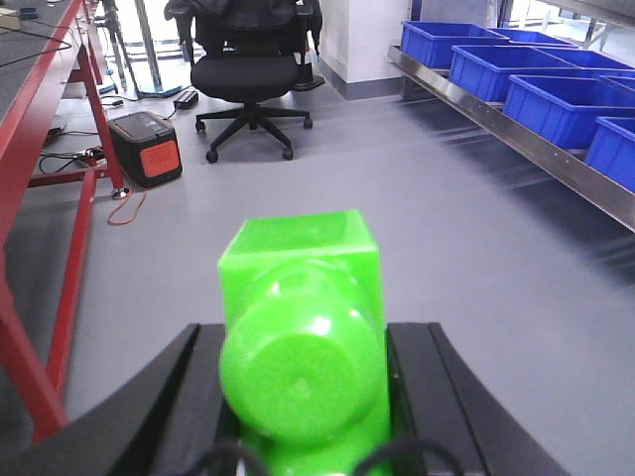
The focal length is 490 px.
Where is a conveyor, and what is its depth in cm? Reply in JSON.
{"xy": [35, 89], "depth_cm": 113.0}
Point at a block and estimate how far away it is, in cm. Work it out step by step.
Pixel: (298, 279)
Edge pixels: (222, 349), (386, 340)
Size in the image = √((386 - 222)² + (349 - 340)²) = 164 px
Physical size ≈ 2.9 cm
Depth = focal length × physical size / size in the image = 490 × 2.9 / 164 = 8.7 cm
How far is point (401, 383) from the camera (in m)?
0.091
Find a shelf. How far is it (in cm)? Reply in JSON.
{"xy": [496, 133], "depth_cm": 200.0}
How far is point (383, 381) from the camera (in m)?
0.089
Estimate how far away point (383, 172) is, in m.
2.318
